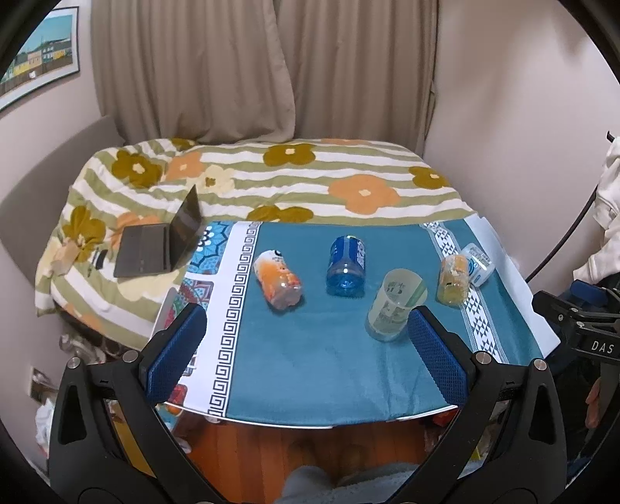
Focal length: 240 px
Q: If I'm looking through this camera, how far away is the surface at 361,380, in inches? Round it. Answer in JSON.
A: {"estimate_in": 11}
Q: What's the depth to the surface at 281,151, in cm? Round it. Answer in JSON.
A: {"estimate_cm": 117}
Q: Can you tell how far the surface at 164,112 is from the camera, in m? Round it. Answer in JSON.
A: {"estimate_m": 1.15}
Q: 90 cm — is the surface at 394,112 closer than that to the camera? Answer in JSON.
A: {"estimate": false}
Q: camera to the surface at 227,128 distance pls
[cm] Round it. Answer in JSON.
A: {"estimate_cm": 133}
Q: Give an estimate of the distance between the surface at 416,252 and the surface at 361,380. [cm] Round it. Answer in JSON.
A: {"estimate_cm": 30}
